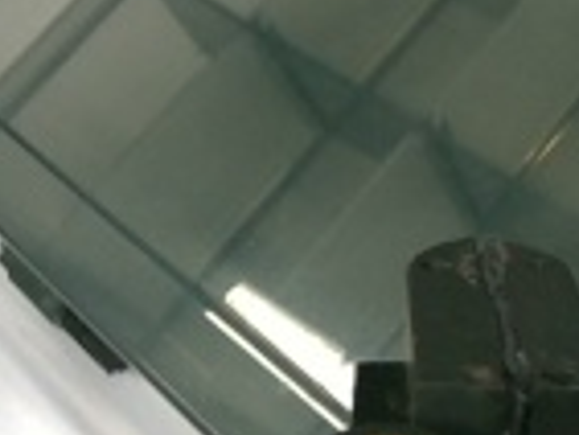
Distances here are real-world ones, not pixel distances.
distance from pixel (18, 75) to pixel (346, 133) is roughly 7.7 cm
The range from the camera to pixel (355, 272) is 16.4 cm.
Straight-line distance, pixel (355, 272) to pixel (236, 47): 5.6 cm.
The Euclidean distance from pixel (392, 51) to pixel (355, 235) measures 7.6 cm.
Looking through the camera, pixel (346, 133) is about 21.5 cm away.
Behind pixel (236, 47), at a greater camera distance, sits pixel (392, 51), by 3.2 cm.
Of pixel (18, 75) and pixel (355, 235), the lower depth value goes to pixel (355, 235).
